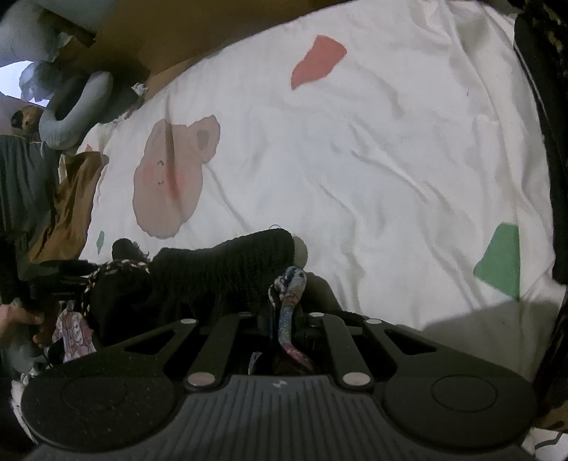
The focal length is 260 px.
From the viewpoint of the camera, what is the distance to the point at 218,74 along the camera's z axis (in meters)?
0.309

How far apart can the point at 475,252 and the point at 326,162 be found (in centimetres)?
12.4

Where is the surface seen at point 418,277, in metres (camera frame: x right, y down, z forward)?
(0.076, 0.020, 0.132)

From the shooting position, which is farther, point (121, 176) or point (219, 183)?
point (121, 176)

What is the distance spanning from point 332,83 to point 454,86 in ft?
0.357

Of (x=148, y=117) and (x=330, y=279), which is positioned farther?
(x=148, y=117)

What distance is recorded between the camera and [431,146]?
0.482 ft

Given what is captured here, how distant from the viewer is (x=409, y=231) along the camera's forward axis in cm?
14.3

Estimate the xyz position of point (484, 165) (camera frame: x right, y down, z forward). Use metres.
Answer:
(0.125, -0.046, 0.121)

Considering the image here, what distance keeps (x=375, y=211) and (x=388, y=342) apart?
0.348 feet

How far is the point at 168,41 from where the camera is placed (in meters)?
0.399

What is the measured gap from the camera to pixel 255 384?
0.056m

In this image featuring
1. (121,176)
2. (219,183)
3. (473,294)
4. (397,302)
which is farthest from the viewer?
(121,176)

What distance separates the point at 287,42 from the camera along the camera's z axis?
0.249m

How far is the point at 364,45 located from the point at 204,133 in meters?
0.205

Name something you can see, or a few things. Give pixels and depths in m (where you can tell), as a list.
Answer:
- grey neck pillow (71, 109): 0.495 m
- garment (220, 273)
- mustard cloth (69, 209): 0.498 m

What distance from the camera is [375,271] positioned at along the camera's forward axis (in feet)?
0.487

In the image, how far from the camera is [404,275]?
5.40 inches
